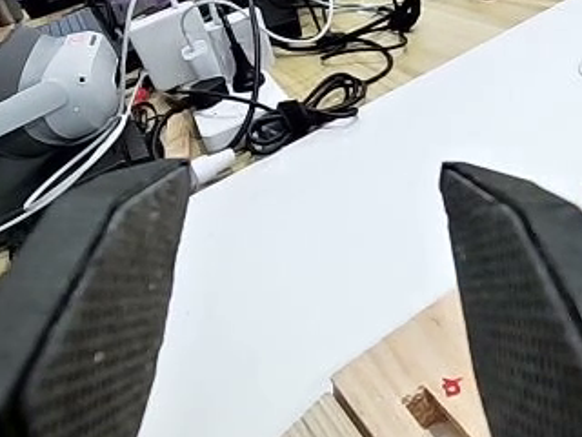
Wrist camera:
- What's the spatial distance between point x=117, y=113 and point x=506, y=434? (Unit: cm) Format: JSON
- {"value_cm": 51.6}
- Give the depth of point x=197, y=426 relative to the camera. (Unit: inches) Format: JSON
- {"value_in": 11.9}
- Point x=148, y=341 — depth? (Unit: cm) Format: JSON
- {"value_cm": 8.4}
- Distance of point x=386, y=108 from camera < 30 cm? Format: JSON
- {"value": false}
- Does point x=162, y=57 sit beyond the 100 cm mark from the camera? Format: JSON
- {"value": false}
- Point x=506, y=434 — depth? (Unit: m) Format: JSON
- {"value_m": 0.078}
